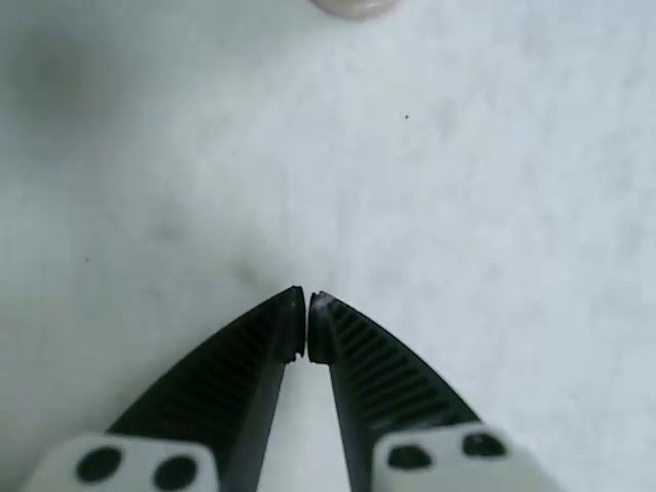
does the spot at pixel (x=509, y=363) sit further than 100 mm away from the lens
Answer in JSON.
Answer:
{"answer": true}
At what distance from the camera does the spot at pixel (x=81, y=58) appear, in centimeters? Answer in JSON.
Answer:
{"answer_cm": 14.6}
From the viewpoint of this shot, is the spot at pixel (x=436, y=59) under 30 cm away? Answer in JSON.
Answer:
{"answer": true}
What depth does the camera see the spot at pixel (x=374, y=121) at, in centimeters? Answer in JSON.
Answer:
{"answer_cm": 14.7}
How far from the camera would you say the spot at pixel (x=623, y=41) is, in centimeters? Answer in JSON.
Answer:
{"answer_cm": 15.4}
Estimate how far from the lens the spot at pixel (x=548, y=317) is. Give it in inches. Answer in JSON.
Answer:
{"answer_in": 5.8}
